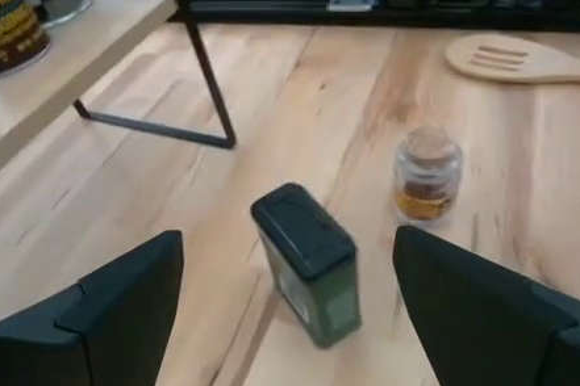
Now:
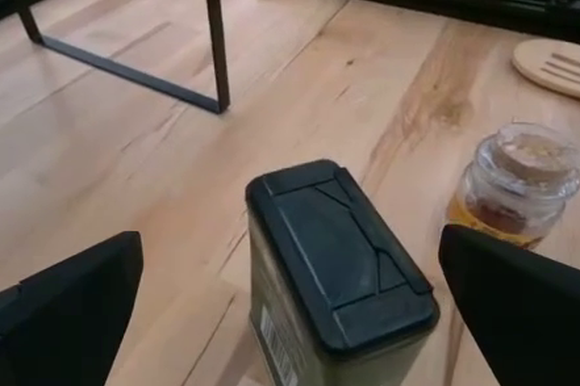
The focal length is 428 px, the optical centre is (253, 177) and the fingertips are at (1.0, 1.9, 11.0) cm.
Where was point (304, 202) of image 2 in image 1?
[282, 210]
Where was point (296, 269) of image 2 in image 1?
[283, 245]
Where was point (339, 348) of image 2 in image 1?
[310, 276]
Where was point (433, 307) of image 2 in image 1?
[351, 248]
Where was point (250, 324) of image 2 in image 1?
[274, 289]
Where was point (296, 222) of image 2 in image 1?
[279, 221]
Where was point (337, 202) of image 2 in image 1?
[297, 208]
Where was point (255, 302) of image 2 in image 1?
[275, 274]
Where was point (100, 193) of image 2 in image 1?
[159, 225]
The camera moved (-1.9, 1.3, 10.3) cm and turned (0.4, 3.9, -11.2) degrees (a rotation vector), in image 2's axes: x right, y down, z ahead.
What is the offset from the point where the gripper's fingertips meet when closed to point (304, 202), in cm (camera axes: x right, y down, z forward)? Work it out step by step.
Same point in image 1: (282, 210)
Lens distortion: small
Corrected for the turn = (282, 210) rotated by (-0.4, -3.9, 11.2) degrees = (246, 215)
Disparity in x = 246 - 304 = -58 px
Pixels from centre = 246 - 253 = -7 px
Depth = (focal length * move right - pixels from centre * move ahead) / disparity = (428 * (-1.9) - (-7) * 10.3) / (-58) = (-813.2 - (-72.1)) / (-58) = -741.1 / (-58) = 12.8 cm
Right of the camera = (x - centre x) * depth / focal length = (304 - 253) * 12.8 / 428 = 1.5 cm
Down from the camera = (y - centre y) * depth / focal length = (202 - 177) * 12.8 / 428 = 0.7 cm
From the fingertips = (right, down, depth) - fingertips = (1.5, 0.7, 12.8) - (1.0, 1.9, 11.0) = (0.5, -1.2, 1.8) cm
Between the fingers? no
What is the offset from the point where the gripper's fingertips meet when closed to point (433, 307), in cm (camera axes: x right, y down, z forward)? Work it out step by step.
Same point in image 1: (351, 248)
Lens distortion: small
Corrected for the turn = (351, 248) rotated by (-0.4, -3.9, 11.2) degrees = (305, 265)
Disparity in x = 305 - 433 = -128 px
Pixels from centre = 305 - 253 = 52 px
Depth = (focal length * move right - pixels from centre * move ahead) / disparity = (428 * (-1.9) - 52 * 10.3) / (-128) = (-813.2 - 535.6) / (-128) = -1348.8 / (-128) = 10.5 cm
Right of the camera = (x - centre x) * depth / focal length = (433 - 253) * 10.5 / 428 = 4.4 cm
Down from the camera = (y - centre y) * depth / focal length = (307 - 177) * 10.5 / 428 = 3.2 cm
From the fingertips = (right, down, depth) - fingertips = (4.4, 3.2, 10.5) - (1.0, 1.9, 11.0) = (3.4, 1.3, -0.5) cm
Between the fingers? maybe
